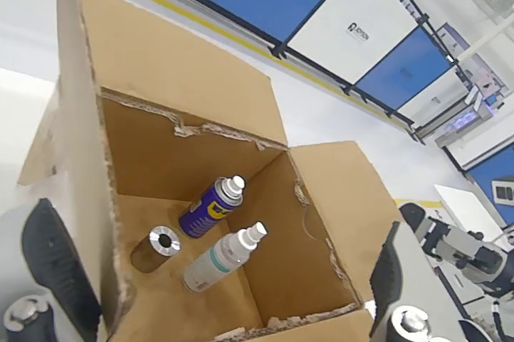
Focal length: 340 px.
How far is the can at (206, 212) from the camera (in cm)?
47.0
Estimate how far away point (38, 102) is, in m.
0.453
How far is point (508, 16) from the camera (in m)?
4.554
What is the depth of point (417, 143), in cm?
479.8
